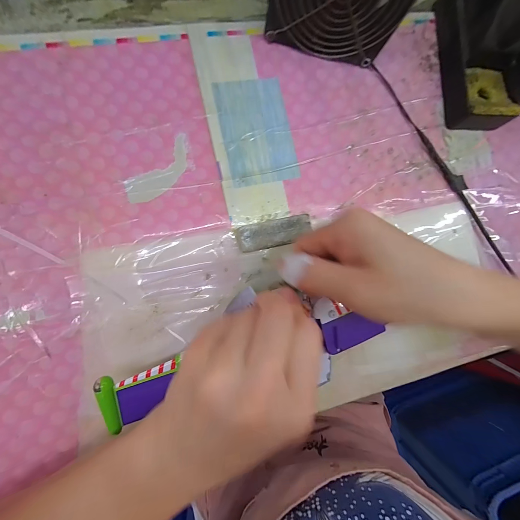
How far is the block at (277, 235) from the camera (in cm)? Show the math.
Edges: (236, 241), (311, 225)
Physical span ≈ 7.2 cm
Span in pixels = √((311 - 236)² + (241 - 225)²) = 77 px
Focal length ≈ 230 px
Distance from the camera = focal length · physical span / span in pixels = 230 · 7.2 / 77 = 21.5 cm
